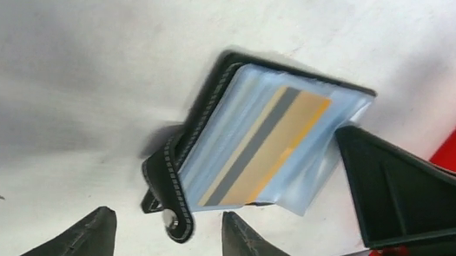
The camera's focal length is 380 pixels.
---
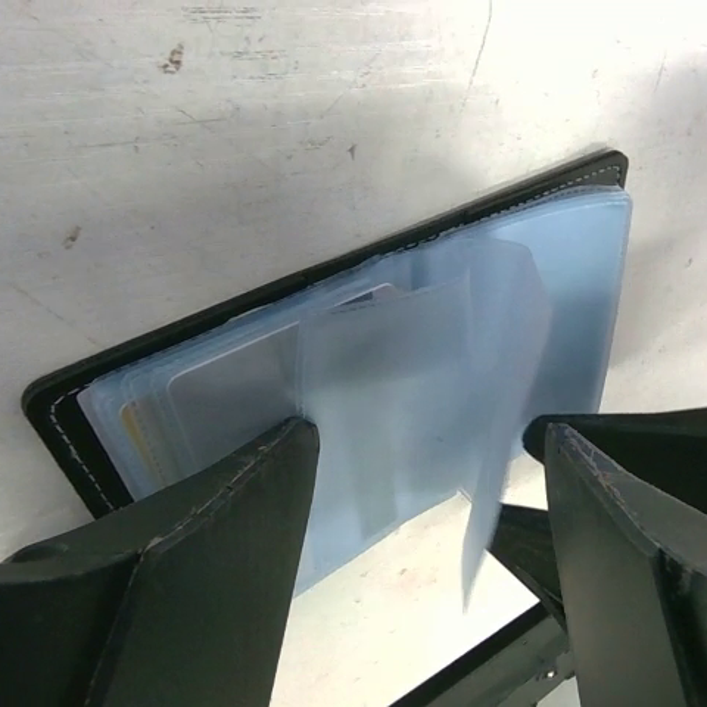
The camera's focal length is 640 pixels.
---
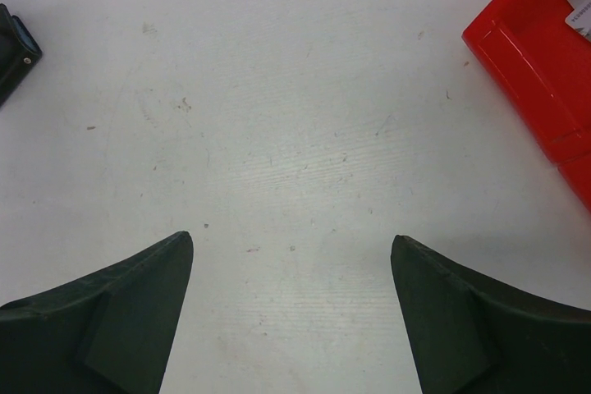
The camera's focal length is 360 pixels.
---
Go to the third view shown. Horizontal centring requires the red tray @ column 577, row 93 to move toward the left.
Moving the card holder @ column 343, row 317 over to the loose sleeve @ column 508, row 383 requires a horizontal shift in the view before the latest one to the right.
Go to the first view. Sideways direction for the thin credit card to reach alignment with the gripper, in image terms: left.
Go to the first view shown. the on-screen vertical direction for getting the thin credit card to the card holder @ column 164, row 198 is down
